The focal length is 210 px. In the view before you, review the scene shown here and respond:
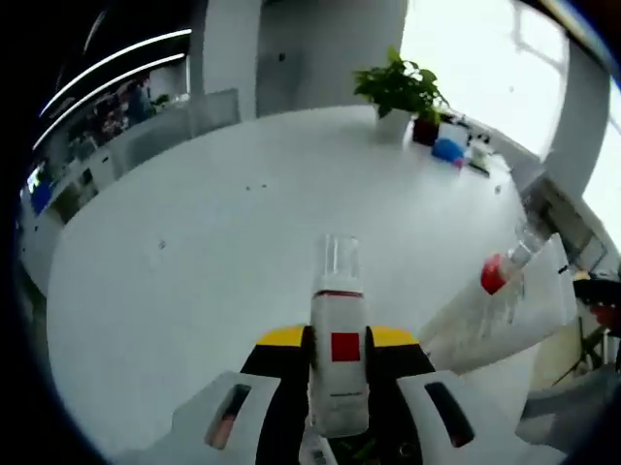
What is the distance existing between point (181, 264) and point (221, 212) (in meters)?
0.122

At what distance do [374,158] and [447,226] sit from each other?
29.1 centimetres

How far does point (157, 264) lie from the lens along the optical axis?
9.25 inches

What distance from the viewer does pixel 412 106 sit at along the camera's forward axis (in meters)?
0.570

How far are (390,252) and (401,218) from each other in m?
0.091

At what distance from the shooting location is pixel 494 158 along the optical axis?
35.60 inches

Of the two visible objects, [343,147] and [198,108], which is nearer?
[343,147]

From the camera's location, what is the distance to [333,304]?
0.108 m

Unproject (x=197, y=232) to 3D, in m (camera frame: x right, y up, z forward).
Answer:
(-0.219, 0.009, 0.289)

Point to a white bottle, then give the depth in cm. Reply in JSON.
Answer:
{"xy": [338, 311], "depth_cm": 10.6}

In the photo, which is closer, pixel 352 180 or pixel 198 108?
pixel 352 180

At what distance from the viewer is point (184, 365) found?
15.2 cm

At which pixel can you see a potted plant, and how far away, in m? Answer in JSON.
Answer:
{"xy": [398, 88], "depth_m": 0.569}

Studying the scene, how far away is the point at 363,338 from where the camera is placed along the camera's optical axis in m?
0.098

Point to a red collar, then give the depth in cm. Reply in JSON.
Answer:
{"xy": [495, 274], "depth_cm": 10.9}

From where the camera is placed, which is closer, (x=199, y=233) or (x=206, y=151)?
(x=199, y=233)

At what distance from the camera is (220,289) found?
22.8 cm

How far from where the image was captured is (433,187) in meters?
0.460

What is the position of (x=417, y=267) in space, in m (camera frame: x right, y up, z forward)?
(0.127, -0.042, 0.281)

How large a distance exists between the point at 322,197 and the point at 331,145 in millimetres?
282

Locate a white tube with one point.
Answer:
[505,321]
